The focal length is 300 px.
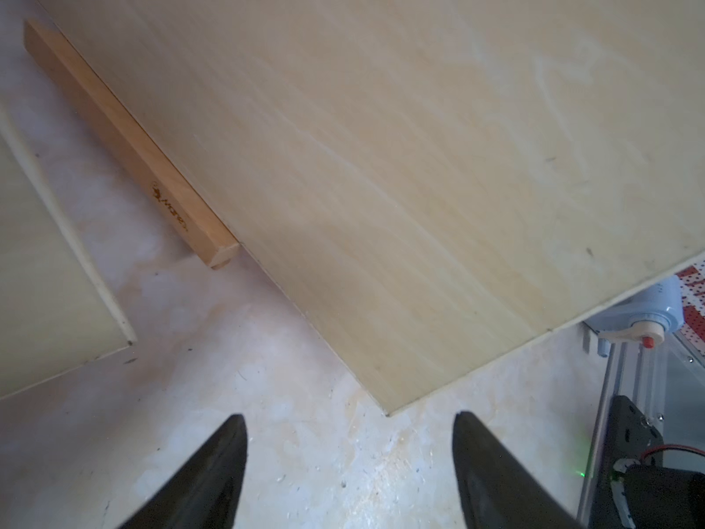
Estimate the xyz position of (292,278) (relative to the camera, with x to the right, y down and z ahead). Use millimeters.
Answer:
(-38, 9, 191)

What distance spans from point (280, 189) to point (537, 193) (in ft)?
0.412

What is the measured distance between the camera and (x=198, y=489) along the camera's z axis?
0.068 meters

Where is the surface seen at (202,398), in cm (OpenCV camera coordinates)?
(-10.2, 8.5, 20.2)

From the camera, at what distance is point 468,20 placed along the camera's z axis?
0.105 meters

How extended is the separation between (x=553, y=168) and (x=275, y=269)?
0.155 m

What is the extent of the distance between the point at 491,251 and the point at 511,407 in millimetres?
245

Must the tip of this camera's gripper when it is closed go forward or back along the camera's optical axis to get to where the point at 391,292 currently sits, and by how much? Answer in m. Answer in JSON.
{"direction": "forward", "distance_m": 0.064}

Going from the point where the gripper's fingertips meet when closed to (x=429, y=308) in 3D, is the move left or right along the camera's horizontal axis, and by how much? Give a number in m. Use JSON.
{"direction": "right", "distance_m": 0.040}

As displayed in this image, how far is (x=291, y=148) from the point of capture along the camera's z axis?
15.6 cm

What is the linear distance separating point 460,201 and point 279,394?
7.10 inches

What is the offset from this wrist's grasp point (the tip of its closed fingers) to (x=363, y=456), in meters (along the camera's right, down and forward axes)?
(0.009, 0.089, 0.135)

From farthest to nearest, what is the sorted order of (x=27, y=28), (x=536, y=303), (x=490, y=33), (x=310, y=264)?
1. (x=27, y=28)
2. (x=310, y=264)
3. (x=536, y=303)
4. (x=490, y=33)

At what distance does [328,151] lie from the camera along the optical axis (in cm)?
14.7

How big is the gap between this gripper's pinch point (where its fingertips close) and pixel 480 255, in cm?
8.6

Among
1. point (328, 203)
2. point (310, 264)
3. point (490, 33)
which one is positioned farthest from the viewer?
point (310, 264)

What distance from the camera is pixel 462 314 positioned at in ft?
0.477

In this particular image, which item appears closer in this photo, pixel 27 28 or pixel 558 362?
pixel 27 28

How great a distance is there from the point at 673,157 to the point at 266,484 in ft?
0.838

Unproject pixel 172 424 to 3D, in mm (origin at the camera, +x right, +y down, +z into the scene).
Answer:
(-116, 96, 191)

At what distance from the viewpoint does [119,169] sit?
233mm

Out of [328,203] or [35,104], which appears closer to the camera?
[328,203]

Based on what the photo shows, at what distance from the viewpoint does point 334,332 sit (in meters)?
0.191

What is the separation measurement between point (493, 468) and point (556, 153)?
9.9 cm

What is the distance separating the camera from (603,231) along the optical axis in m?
0.109

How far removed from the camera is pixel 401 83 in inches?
4.79

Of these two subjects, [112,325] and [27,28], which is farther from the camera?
[27,28]
